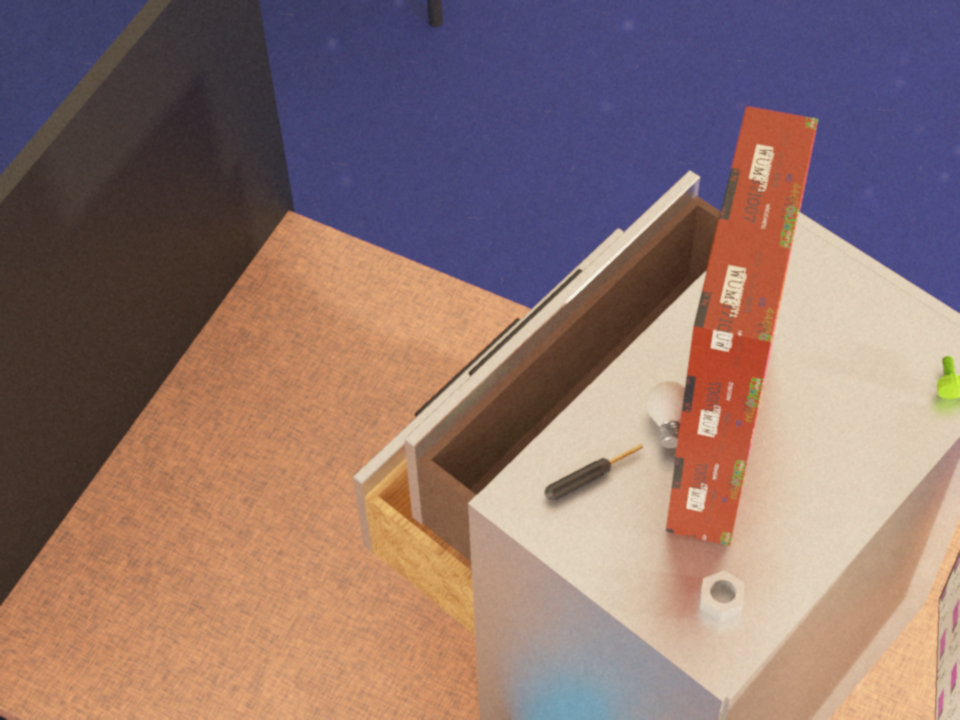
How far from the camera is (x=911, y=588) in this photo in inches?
70.12

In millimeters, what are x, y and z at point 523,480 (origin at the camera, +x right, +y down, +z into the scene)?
(36, 99, 1481)

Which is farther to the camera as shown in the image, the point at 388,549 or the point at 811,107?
the point at 811,107

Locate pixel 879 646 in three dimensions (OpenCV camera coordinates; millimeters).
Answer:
(407, 292, 1840)

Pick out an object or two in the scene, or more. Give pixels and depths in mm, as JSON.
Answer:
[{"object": "bolt", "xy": [949, 380], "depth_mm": 1500}, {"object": "screwdriver", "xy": [584, 476], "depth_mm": 1466}]

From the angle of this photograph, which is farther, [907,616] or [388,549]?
[907,616]

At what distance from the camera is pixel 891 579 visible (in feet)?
5.411

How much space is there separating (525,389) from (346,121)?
1.818 meters

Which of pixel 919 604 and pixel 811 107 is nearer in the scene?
pixel 919 604

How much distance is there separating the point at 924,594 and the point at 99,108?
0.972 metres

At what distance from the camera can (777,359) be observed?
1542mm

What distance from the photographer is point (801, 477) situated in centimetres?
147.7

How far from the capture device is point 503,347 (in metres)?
1.571

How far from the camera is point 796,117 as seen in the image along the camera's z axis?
131.0 cm

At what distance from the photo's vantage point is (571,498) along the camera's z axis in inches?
57.90

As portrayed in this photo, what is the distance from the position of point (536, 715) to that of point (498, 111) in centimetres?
183.1

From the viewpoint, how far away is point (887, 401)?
4.975 ft

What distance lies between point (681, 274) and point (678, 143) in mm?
1581
